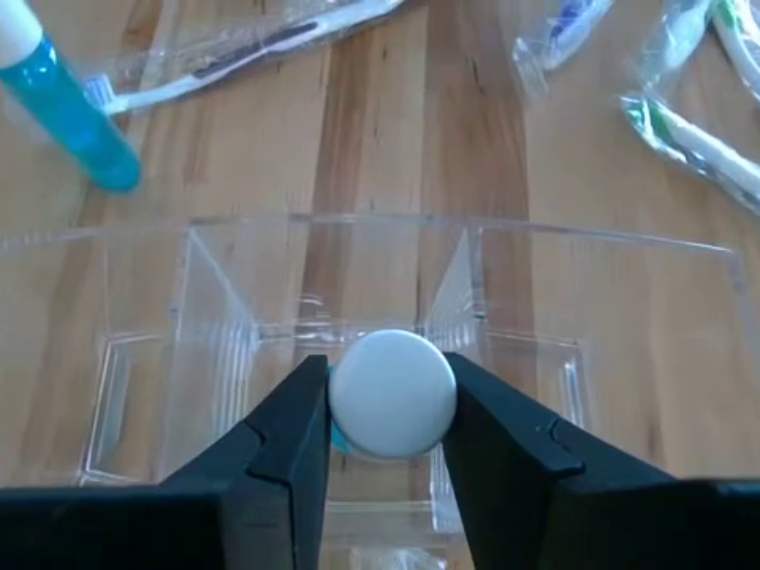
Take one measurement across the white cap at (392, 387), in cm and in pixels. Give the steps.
Physical size ≈ 2.1 cm
Edges: (392, 330), (392, 458)
Size in the image = 458 − 330 = 128 px
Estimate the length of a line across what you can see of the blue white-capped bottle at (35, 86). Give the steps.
Physical size ≈ 2.0 cm
Edges: (20, 102), (64, 59)
Size in the image = √((64 − 20)² + (102 − 59)²) = 62 px
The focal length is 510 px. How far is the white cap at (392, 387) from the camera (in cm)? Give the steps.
Distance = focal length × physical size / size in the image = 510 × 2.1 / 128 = 8.4 cm
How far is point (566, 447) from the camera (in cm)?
6.6
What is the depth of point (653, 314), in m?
0.178
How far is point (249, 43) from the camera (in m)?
0.221
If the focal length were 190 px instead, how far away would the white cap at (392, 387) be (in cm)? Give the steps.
Distance = focal length × physical size / size in the image = 190 × 2.1 / 128 = 3.1 cm
